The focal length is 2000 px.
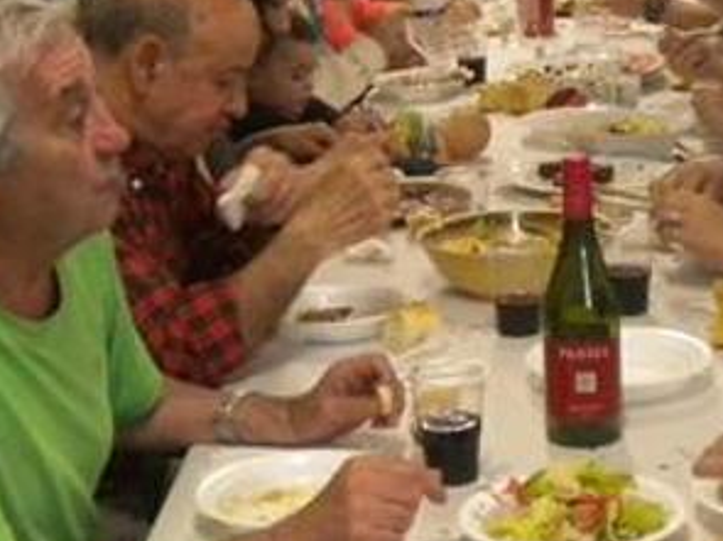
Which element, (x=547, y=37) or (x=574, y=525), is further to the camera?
(x=547, y=37)

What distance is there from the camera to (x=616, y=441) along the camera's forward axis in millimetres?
2335

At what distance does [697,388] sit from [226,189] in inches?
37.7

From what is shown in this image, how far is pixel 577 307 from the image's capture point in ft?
7.79

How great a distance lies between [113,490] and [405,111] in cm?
164

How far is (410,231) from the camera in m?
3.34

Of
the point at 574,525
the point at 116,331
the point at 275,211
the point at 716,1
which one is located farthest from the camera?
the point at 716,1

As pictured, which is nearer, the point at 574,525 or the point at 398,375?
the point at 574,525

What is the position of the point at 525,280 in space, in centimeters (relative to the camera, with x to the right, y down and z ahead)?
(24, 1, 286)

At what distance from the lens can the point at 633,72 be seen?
14.9ft

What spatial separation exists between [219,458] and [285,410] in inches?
5.4

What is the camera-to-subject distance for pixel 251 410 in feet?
8.31

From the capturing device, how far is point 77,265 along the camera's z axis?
2.38m

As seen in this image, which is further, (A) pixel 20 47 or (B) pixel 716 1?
(B) pixel 716 1

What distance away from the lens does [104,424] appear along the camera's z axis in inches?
93.0

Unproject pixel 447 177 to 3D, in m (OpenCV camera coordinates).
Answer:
(0.16, -0.17, 3.76)

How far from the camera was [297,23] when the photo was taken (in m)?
3.92

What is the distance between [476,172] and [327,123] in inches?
20.3

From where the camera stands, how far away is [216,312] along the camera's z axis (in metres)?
2.75

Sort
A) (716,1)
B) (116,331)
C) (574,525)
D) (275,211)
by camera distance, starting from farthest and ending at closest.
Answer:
1. (716,1)
2. (275,211)
3. (116,331)
4. (574,525)

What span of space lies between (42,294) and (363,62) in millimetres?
2648

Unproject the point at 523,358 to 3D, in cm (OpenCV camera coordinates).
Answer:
(22, 12, 268)

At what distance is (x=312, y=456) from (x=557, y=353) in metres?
0.31
